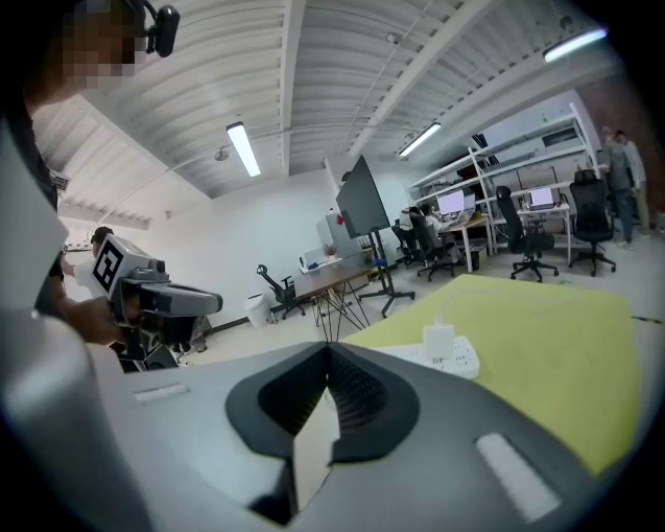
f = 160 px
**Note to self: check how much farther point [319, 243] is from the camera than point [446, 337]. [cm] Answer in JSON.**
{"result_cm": 294}

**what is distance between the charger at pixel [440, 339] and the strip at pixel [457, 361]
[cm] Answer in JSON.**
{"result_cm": 5}

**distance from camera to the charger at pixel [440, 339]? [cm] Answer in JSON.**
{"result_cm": 23}

